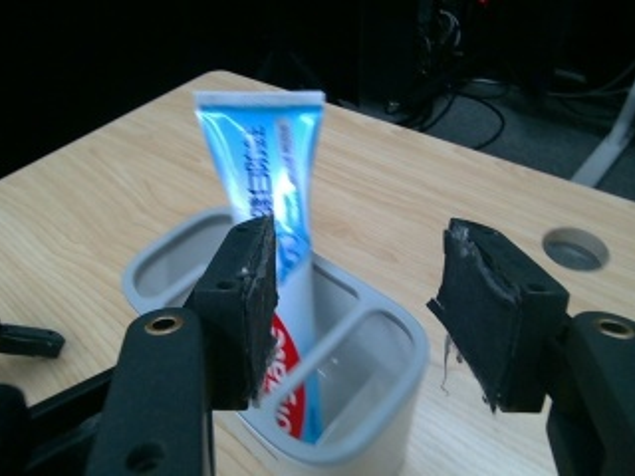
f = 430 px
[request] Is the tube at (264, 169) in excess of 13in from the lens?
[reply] No
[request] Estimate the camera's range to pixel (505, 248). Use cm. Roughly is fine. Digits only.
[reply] 9
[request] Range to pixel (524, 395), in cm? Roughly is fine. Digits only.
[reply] 8
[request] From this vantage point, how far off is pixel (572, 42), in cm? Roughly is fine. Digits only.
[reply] 179
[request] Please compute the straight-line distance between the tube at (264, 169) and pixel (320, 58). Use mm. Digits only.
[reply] 1459
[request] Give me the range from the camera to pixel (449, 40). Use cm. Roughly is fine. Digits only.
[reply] 165
